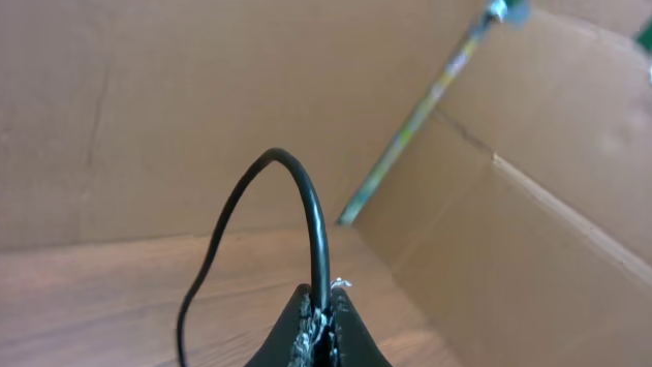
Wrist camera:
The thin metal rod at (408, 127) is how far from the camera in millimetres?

947 millimeters

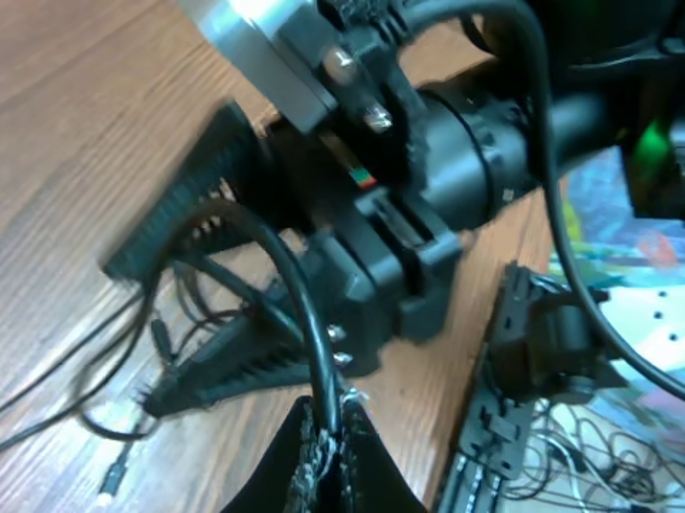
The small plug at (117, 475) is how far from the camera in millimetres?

368 millimeters

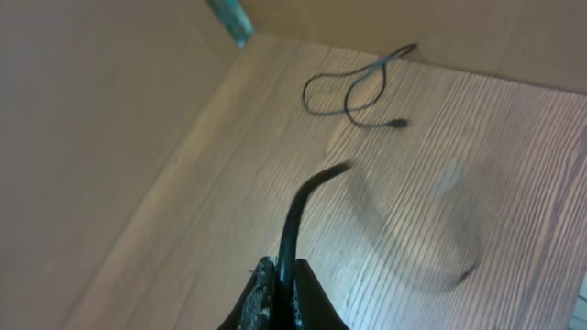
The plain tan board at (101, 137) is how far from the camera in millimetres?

615 millimeters

